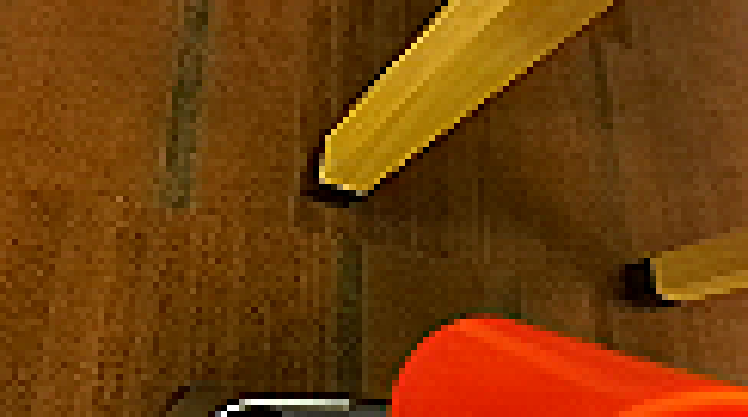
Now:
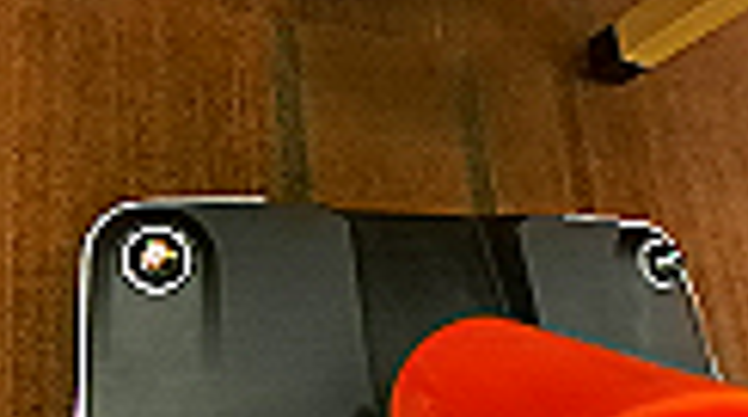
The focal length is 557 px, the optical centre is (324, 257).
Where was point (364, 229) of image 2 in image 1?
out of view
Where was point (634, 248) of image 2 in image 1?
out of view
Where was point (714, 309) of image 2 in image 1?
out of view
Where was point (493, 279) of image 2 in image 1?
out of view
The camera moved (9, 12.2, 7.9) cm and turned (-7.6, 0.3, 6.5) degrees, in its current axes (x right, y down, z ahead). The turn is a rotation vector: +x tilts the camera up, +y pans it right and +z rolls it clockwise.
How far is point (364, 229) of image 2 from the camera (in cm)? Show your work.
Match in image 1: out of view, so can't triangulate
Estimated depth ≈ 57.4 cm
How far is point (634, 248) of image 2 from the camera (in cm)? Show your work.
Match in image 1: out of view, so can't triangulate
Estimated depth ≈ 64.6 cm
